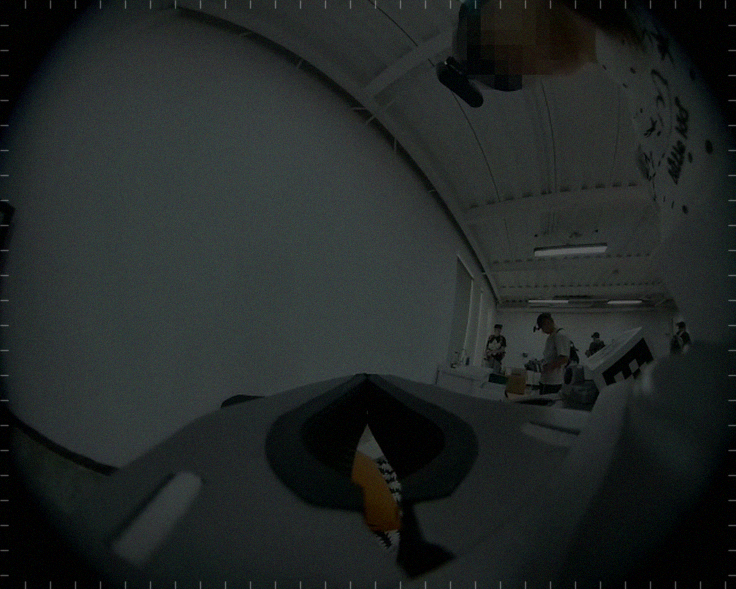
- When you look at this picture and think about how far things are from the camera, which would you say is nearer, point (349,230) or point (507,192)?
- point (349,230)
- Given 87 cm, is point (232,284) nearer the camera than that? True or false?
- true
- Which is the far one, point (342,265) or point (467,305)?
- point (467,305)
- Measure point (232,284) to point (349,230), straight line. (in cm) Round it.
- 69 cm
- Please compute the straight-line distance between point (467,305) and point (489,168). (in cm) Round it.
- 249 cm
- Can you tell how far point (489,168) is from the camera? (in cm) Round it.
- 136 cm
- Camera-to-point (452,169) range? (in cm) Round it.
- 153 cm
